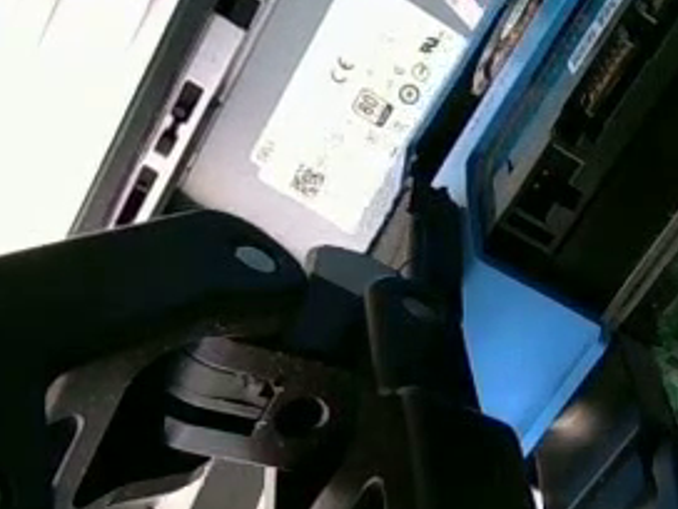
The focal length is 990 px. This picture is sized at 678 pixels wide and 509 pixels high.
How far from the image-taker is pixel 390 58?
328 mm

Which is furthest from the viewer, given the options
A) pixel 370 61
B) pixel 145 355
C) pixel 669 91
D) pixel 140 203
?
pixel 140 203

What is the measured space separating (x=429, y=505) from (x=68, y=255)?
0.042 meters

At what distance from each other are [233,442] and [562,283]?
0.195 ft

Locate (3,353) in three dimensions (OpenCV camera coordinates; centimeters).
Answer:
(-2.7, 0.8, 8.3)

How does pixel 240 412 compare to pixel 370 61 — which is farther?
pixel 370 61

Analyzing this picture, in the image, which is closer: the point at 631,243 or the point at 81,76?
the point at 631,243

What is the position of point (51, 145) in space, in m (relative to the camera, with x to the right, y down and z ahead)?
(-0.147, -0.054, 0.534)

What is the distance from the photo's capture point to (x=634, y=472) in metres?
0.121

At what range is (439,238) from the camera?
14.2 cm

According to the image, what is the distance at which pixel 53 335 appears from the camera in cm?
8.8

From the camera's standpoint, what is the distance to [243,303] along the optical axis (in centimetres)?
10.4

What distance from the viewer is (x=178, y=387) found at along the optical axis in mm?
106

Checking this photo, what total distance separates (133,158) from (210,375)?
0.247 meters

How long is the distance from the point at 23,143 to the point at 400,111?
0.895 feet

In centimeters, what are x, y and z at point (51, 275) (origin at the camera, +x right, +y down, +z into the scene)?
(-2.6, 0.2, 9.4)

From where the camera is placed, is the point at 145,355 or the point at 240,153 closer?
the point at 145,355

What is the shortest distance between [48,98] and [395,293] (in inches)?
17.38

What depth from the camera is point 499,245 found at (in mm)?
144

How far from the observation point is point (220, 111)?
1.126 feet

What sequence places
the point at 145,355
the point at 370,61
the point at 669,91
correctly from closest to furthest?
the point at 145,355
the point at 669,91
the point at 370,61

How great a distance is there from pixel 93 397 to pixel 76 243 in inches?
0.66

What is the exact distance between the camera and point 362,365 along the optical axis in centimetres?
10.9
